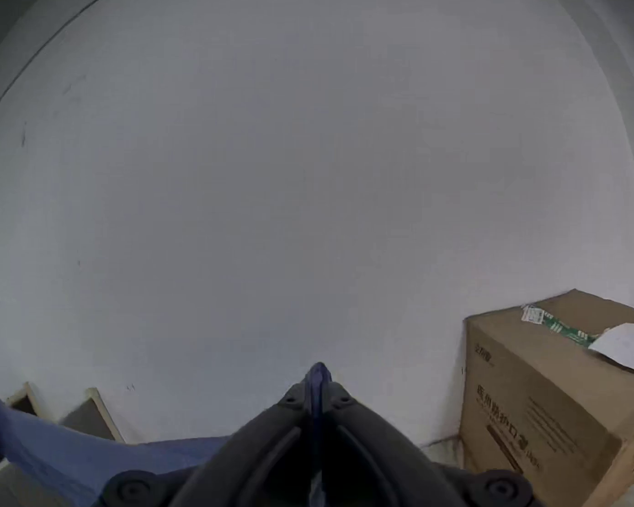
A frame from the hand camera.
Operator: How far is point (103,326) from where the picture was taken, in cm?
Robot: Around 74.9 cm.
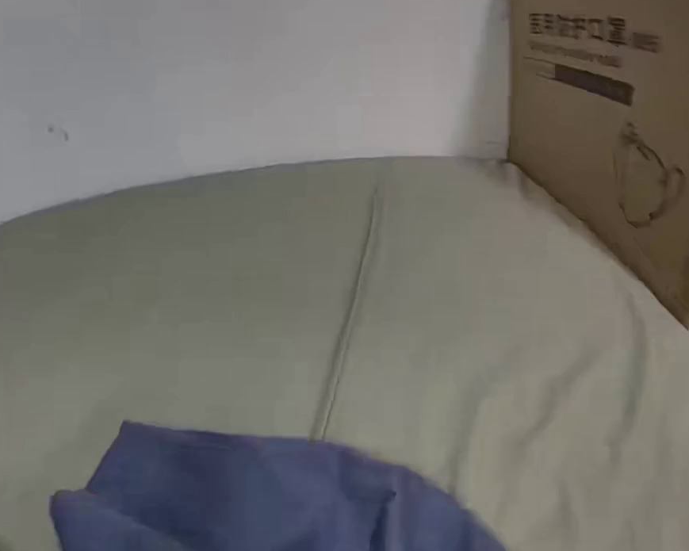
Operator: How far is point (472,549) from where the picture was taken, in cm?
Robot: Around 20.7 cm.
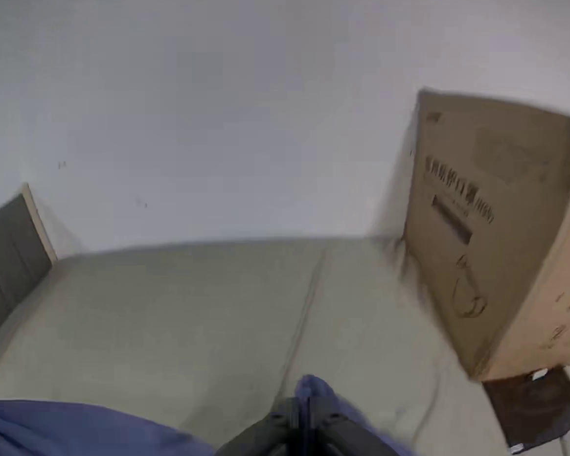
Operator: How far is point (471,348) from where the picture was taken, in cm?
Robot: Around 42.9 cm.
